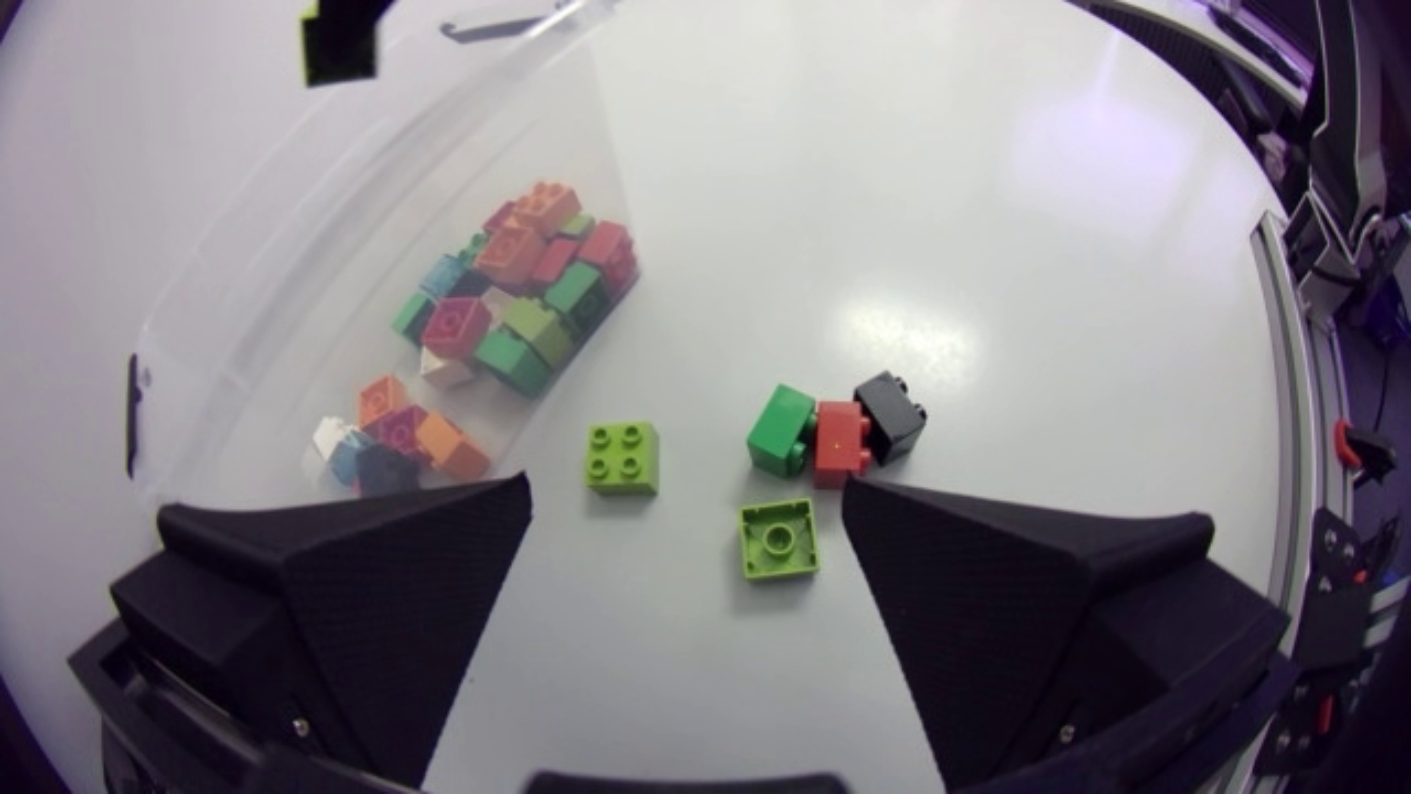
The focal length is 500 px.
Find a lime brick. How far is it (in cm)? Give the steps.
Position in the image: (622, 459)
Endpoints: (585, 458), (658, 458)
Apparent size = 658 - 585 = 73 px
Physical size: about 3.5 cm
Depth = focal length * physical size / apparent size = 500 * 3.5 / 73 = 24.0 cm
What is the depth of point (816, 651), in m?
0.187
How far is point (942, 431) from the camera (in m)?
0.223
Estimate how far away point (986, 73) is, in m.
0.370
